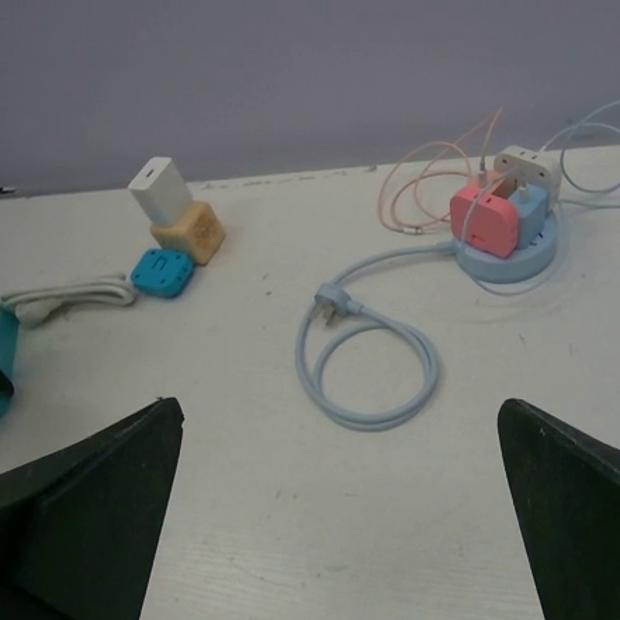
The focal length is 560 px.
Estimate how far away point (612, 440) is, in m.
0.426
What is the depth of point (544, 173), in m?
0.504
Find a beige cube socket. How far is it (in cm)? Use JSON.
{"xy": [197, 235], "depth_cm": 63.9}
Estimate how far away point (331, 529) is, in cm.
44.1
